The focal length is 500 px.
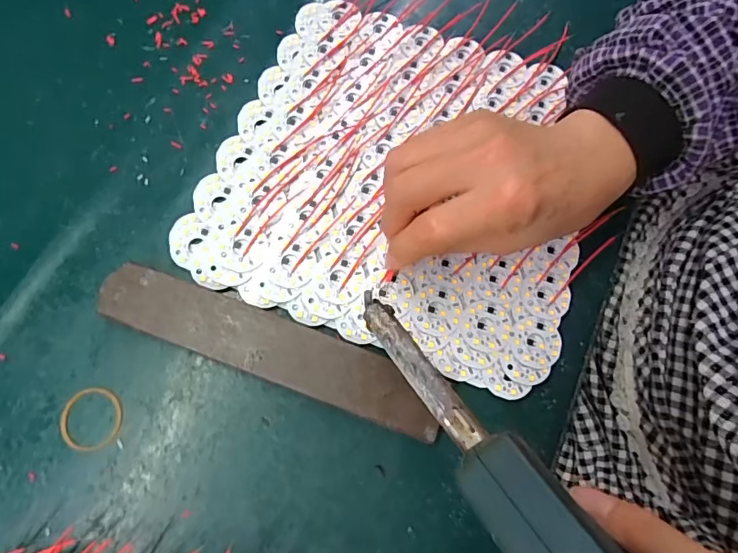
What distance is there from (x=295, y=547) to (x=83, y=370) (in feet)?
0.500

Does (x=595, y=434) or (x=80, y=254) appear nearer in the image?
(x=80, y=254)

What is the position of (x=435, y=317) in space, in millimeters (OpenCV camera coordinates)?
(40, 25, 296)

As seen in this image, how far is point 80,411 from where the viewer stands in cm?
27.3

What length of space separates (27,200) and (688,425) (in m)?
0.433

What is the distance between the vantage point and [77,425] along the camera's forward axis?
0.271 m

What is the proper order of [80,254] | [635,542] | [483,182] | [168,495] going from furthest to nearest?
1. [80,254]
2. [168,495]
3. [483,182]
4. [635,542]

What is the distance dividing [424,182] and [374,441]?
0.482 feet

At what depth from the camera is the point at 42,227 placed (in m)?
0.301

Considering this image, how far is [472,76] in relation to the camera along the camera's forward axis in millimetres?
345

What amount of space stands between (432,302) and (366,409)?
0.075 metres

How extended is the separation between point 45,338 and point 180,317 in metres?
0.078

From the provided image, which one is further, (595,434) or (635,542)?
(595,434)

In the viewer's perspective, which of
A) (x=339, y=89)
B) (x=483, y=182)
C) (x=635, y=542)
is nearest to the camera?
(x=635, y=542)

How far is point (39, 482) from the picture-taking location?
261 mm

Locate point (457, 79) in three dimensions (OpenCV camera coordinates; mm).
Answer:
(61, -137, 344)

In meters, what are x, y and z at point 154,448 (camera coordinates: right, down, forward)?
(-0.118, 0.094, 0.272)

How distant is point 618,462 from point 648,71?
254 millimetres

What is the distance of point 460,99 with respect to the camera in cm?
34.1

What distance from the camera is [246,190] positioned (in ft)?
1.026

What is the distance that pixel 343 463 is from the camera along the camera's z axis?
0.275m

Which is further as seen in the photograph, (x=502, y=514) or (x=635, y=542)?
(x=635, y=542)

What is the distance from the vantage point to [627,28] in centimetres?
29.3
